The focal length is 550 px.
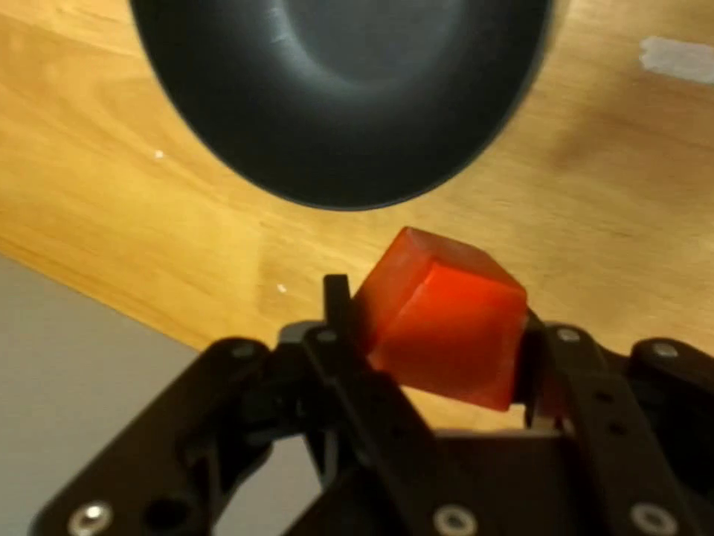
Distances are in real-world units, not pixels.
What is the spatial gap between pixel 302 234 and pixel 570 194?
15.5 cm

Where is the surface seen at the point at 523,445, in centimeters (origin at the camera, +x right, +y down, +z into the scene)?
(2.8, 3.0, 9.5)

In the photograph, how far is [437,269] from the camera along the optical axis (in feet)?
0.418

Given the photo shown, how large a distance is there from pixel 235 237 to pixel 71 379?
0.562 feet

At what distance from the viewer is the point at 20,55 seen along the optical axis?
0.357 meters

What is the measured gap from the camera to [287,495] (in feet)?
1.255

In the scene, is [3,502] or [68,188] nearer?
[3,502]

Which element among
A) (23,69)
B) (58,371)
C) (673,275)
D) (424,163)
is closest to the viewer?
(424,163)

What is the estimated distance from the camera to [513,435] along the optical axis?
98 millimetres

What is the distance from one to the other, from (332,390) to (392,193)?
14.8cm

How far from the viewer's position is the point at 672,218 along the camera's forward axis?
0.251m

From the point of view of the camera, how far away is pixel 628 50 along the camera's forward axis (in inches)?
8.95

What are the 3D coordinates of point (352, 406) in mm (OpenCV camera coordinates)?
(-1, 24, 92)

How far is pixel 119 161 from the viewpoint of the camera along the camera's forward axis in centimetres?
37.1

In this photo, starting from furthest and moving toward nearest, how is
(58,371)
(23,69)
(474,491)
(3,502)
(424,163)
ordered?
(58,371) → (23,69) → (3,502) → (424,163) → (474,491)

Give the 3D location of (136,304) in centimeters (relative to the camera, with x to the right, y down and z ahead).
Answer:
(-18.4, 3.0, 44.3)

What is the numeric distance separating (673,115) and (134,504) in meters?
0.244

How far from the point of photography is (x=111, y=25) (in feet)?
1.041

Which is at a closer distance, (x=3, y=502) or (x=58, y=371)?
(x=3, y=502)

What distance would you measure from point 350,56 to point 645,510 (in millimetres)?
241

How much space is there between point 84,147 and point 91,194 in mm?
39

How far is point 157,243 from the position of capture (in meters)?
0.397

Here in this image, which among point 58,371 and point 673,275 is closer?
point 673,275
